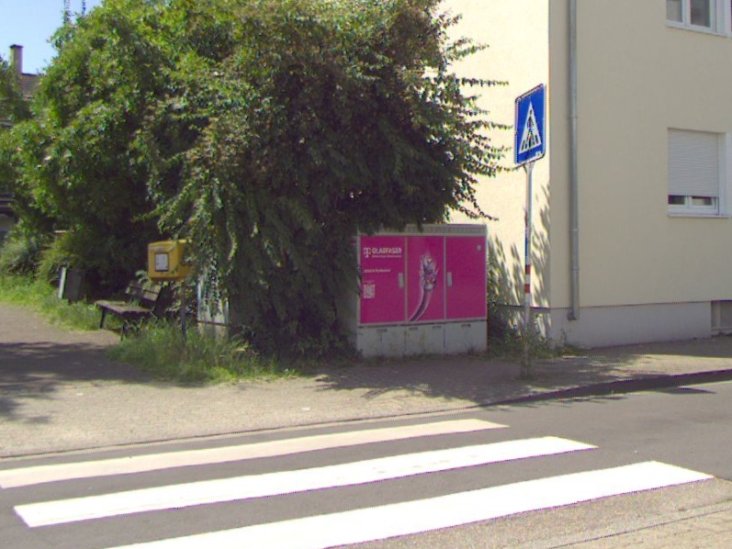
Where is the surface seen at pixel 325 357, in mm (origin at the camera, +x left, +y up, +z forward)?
(478, -923, 10674)

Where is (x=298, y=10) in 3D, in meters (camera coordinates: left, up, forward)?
(0.74, 2.74, 9.59)

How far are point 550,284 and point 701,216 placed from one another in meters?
3.31

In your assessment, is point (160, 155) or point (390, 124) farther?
point (160, 155)

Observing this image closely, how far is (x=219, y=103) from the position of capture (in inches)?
395

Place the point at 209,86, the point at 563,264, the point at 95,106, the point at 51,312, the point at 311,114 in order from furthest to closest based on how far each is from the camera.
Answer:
1. the point at 51,312
2. the point at 95,106
3. the point at 563,264
4. the point at 209,86
5. the point at 311,114

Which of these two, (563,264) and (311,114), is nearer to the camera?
(311,114)

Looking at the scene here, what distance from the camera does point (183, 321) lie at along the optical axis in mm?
12244

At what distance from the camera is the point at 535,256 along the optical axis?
12521mm

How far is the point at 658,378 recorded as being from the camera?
396 inches

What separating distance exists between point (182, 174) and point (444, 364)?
12.9 feet

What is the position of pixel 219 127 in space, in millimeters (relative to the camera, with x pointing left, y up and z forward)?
(1651, 1590, 10024)

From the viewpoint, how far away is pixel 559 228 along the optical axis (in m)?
12.5

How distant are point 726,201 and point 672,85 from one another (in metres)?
2.15

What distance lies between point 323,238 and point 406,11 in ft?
9.10

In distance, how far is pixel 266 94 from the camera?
10099 mm

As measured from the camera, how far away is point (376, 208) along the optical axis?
11049 millimetres

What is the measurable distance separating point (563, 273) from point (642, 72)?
10.7 ft

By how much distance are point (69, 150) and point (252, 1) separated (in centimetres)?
535

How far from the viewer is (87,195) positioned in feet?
50.9

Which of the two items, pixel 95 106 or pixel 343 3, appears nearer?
pixel 343 3

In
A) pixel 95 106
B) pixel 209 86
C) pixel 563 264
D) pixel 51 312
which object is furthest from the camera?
pixel 51 312

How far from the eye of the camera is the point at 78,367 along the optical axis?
994 centimetres
